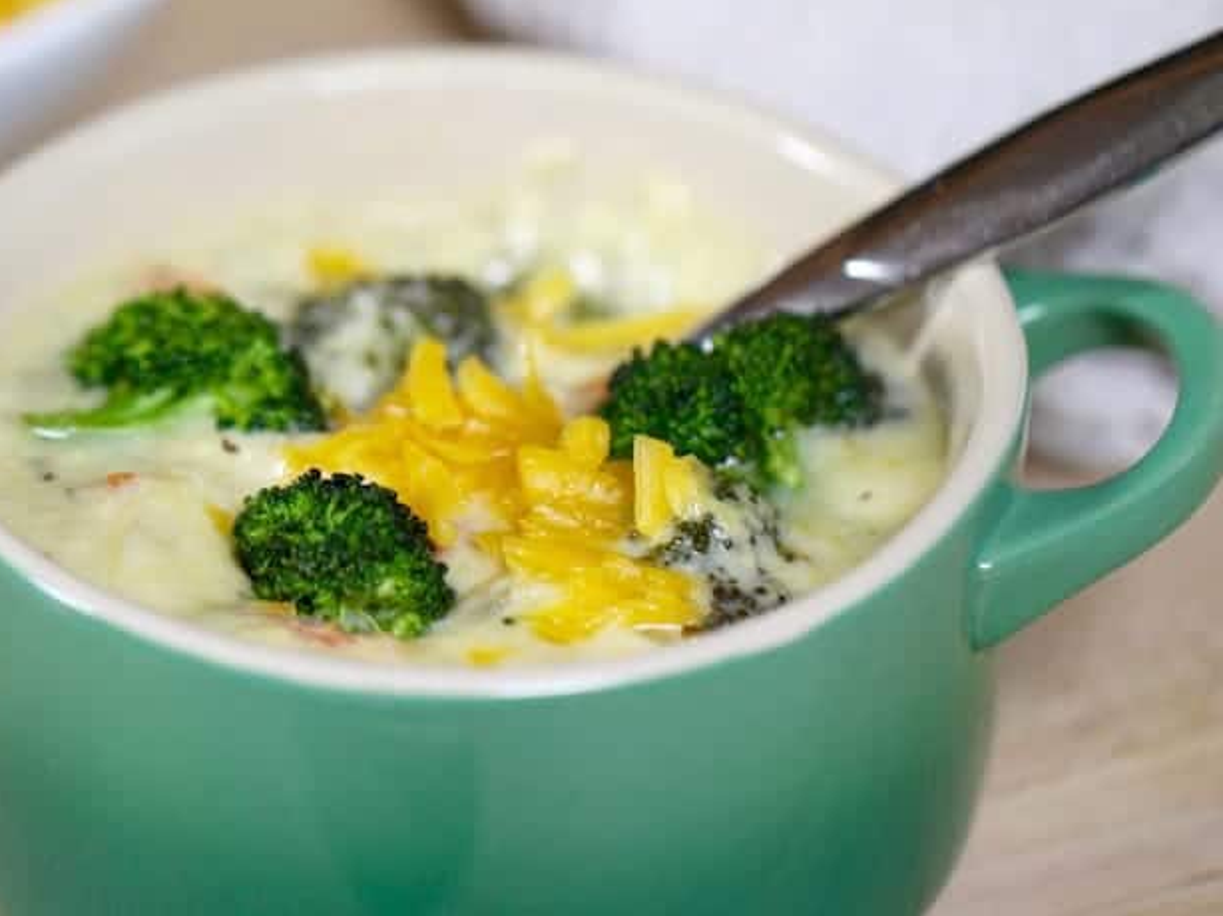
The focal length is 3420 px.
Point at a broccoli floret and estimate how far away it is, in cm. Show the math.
Location: (188, 369)
Edge pixels: (68, 365), (307, 373)
Span in pixels = sqrt((307 - 68)^2 + (373 - 365)^2) = 239 px
Real span: about 2.4 cm
Depth = focal length * real span / span in pixels = 3420 * 2.4 / 239 = 34.3 cm
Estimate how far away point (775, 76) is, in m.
0.438
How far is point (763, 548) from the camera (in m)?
0.329
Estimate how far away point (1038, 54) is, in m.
0.408
